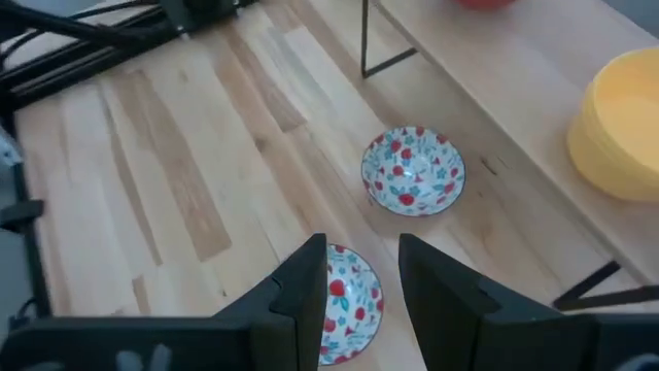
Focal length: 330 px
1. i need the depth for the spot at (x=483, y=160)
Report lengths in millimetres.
452 mm
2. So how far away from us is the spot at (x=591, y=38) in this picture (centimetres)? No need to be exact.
34 cm
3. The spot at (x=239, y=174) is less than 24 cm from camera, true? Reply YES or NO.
NO
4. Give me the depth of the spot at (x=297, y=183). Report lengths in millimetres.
458 mm
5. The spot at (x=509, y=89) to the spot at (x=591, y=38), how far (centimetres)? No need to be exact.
11 cm
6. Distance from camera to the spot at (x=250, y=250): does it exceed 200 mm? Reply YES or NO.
YES
